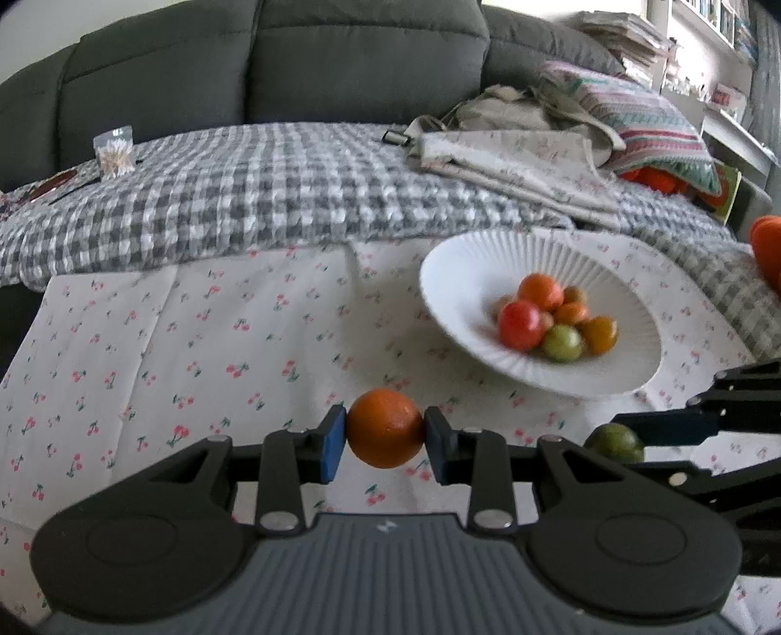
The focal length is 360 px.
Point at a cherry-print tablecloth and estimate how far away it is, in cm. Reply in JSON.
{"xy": [195, 342], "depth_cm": 26.7}
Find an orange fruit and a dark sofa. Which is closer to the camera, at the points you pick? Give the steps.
Orange fruit: at (384, 428), depth ≈ 13.4 cm
Dark sofa: at (293, 64), depth ≈ 67.3 cm
Compare the depths: 13.4 < 67.3
Closer: orange fruit
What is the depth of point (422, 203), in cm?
40.2
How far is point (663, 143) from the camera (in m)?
0.481
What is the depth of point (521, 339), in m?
0.246
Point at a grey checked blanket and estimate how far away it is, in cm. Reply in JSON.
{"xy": [235, 196], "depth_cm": 36.3}
